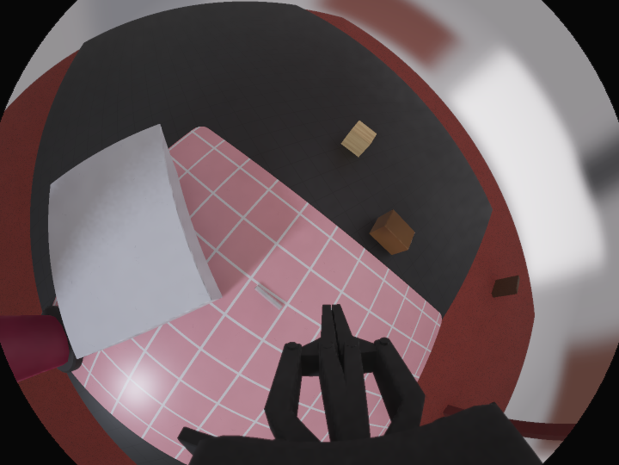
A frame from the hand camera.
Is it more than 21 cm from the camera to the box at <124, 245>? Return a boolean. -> false
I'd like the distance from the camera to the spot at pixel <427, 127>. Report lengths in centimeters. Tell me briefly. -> It's 49.7 cm away.
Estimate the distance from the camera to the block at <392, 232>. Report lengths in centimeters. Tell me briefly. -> It's about 26.1 cm away.
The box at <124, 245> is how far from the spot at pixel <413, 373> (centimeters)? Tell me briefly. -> Looks like 40.9 cm.
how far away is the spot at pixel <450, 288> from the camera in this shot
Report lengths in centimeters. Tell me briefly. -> 33.3 cm or so.
